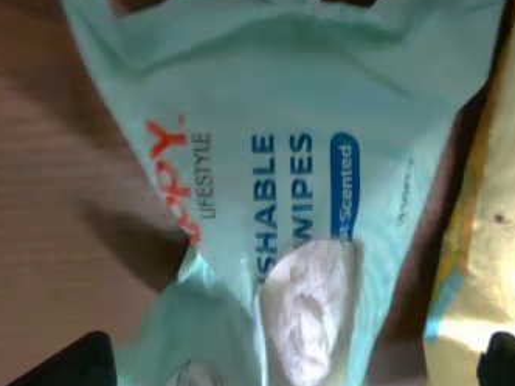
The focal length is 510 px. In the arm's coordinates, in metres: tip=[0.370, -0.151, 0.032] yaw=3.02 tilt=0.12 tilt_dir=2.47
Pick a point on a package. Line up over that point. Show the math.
Package: pixel (284, 95)
Spot straight below the gripper: (287, 353)
Offset right in the image ≈ 0.000 m
Offset up in the image ≈ 0.050 m
Image right, in the arm's axes = (cos(yaw), sin(yaw)) = (cos(3.02), sin(3.02)) = (-0.993, 0.121)
Image up, in the arm's axes = (-sin(yaw), cos(yaw)) = (-0.121, -0.993)
Move = offset right * image right + offset up * image up = 0.000 * (-0.993, 0.121) + 0.050 * (-0.121, -0.993) = (-0.006, -0.050) m
Target = tip + move = (0.370, -0.151) + (-0.006, -0.050) = (0.364, -0.201) m
Length of the move = sqrt((-0.006)^2 + (-0.050)^2) = 0.050 m
Lined up before moving (within 0.02 m)? 0.050 >= 0.02, so no
